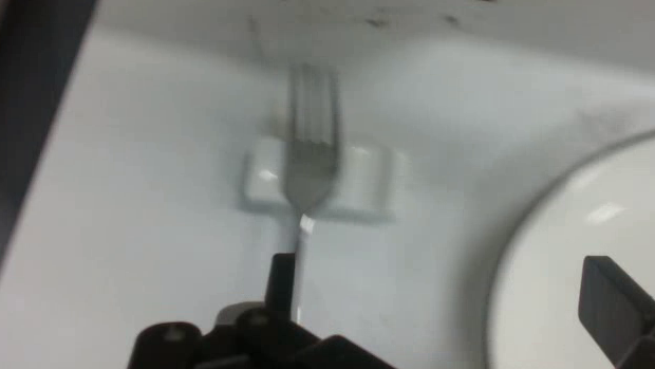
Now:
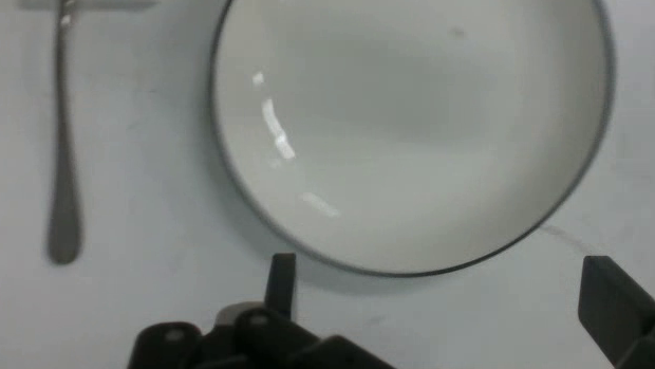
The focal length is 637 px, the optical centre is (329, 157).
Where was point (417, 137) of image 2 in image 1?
out of view
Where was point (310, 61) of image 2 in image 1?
hidden
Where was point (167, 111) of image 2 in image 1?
[411, 354]
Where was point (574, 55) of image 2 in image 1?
out of view
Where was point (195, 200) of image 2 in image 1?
out of view
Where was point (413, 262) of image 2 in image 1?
out of view
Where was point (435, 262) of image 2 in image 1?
out of view
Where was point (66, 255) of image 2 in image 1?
out of view
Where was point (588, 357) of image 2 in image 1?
out of view
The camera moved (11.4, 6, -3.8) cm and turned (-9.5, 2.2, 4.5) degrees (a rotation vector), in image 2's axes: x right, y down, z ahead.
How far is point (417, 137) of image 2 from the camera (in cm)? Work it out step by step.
Same point in image 1: out of view, so can't triangulate
Estimated depth ≈ 31.2 cm
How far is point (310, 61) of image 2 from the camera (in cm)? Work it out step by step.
Same point in image 1: hidden, so can't triangulate
Estimated depth ≈ 32.0 cm
